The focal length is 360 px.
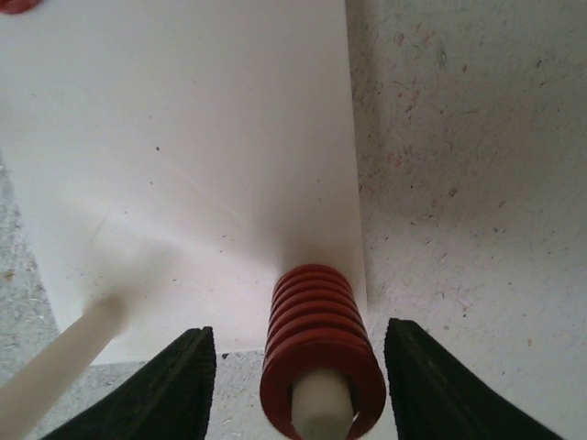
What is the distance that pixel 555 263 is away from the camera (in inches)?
5.70

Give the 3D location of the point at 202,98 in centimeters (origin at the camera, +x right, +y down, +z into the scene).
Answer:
(-3.0, -4.1, 12.0)

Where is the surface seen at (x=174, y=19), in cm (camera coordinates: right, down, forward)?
(-3.9, -6.6, 11.8)

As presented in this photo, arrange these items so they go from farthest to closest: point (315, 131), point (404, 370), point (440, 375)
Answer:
point (315, 131) > point (404, 370) > point (440, 375)

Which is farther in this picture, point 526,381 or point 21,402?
point 526,381

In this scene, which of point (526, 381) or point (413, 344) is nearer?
point (413, 344)

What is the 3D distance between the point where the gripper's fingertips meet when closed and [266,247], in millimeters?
42

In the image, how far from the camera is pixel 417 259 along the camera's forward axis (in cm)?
14.4

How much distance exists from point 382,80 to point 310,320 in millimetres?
88

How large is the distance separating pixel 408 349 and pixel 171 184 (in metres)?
0.091

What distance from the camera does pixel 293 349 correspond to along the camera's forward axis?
3.22 inches

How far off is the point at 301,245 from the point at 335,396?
0.059m

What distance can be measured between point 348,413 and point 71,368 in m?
0.087

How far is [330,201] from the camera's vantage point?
12.5cm

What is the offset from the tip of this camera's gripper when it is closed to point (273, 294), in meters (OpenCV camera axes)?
(-0.007, -0.006, 0.031)

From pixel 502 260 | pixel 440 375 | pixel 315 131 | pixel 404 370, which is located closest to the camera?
pixel 440 375

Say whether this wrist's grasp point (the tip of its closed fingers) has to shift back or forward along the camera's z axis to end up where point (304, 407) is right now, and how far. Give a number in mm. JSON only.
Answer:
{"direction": "back", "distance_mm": 18}

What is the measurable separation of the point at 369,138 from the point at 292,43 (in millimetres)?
43

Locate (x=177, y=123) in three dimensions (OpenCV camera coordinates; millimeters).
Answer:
(-39, -32, 121)

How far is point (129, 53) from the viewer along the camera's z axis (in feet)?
0.387

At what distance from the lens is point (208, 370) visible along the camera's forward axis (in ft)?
0.302

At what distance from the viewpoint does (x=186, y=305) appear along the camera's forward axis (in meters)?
0.135

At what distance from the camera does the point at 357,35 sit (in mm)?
123

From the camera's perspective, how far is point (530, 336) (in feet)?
0.503

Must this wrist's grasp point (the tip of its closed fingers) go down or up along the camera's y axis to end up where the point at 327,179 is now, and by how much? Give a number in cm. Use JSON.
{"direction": "up", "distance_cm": 4.6}

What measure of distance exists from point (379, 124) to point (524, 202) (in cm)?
6.6

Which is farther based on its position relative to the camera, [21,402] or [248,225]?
[248,225]
